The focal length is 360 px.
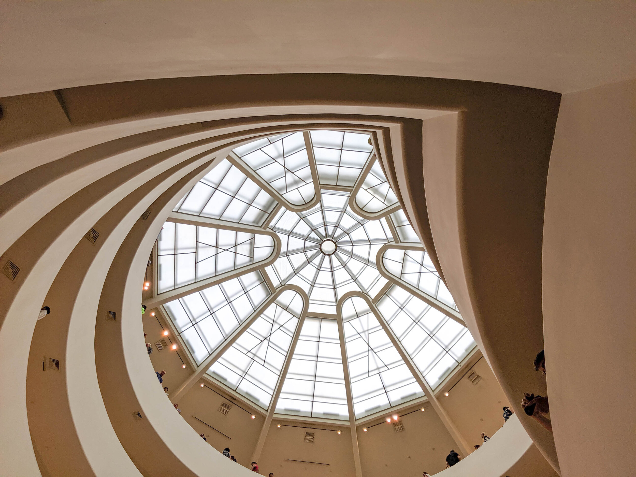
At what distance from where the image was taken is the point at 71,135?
375cm

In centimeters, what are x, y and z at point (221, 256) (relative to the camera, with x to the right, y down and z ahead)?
(-525, 97, 1984)

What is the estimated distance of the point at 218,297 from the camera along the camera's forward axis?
2031cm

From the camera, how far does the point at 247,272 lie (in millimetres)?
19812

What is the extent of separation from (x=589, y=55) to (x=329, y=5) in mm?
1605

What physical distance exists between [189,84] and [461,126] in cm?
347

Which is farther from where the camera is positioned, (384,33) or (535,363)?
(535,363)

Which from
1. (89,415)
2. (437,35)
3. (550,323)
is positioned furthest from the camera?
(89,415)

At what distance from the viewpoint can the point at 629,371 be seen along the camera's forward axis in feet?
8.46

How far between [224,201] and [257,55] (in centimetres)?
1599

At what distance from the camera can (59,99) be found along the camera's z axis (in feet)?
12.4

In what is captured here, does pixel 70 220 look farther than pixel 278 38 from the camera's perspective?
Yes

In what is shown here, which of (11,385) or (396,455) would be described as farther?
(396,455)

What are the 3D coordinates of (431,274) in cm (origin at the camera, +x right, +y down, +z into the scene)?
(619, 195, 1984)

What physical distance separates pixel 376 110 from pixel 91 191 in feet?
19.8

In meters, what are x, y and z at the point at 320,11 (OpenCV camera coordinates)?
(0.02, -1.45, 2.32)

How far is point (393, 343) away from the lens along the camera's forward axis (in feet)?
66.9

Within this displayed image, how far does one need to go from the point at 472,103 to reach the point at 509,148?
3.17 ft

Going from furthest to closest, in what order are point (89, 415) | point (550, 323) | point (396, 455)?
point (396, 455) > point (89, 415) > point (550, 323)

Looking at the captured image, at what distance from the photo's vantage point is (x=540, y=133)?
193 inches

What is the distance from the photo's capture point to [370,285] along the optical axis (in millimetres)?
21844

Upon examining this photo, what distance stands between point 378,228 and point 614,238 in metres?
18.3

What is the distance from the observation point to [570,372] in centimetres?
361
